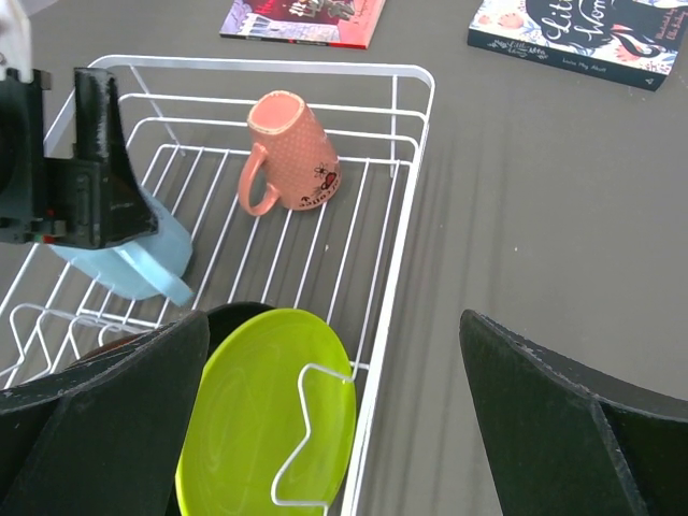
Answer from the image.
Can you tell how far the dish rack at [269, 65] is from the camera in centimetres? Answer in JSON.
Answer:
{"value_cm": 34.0}
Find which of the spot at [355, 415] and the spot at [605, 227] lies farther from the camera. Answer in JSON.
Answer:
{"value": "spot at [605, 227]"}
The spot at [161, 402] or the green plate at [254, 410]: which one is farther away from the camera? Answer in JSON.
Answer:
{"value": "green plate at [254, 410]"}
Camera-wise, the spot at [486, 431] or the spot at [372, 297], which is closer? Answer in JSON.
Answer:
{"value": "spot at [486, 431]"}
